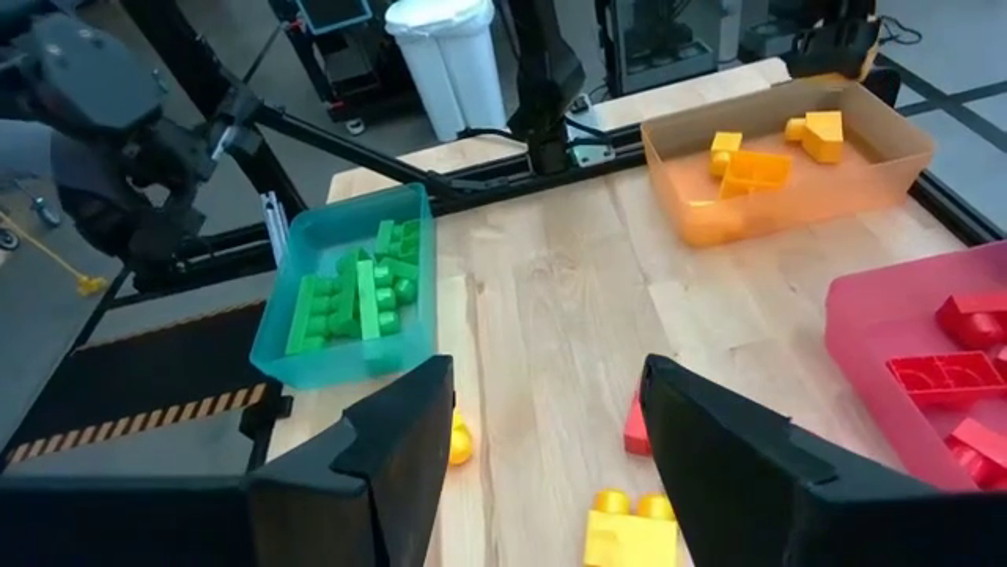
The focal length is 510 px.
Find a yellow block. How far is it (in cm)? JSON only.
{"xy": [726, 144], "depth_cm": 61.6}
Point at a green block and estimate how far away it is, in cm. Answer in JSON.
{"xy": [365, 266], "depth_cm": 58.7}
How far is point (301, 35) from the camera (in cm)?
247.1
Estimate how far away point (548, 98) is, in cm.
59.9
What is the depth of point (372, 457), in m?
0.062
